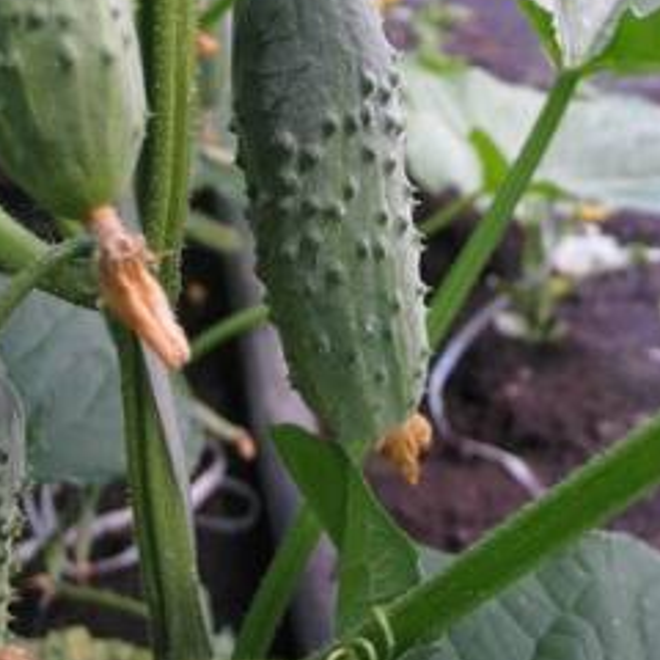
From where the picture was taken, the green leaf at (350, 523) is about 409 mm away.
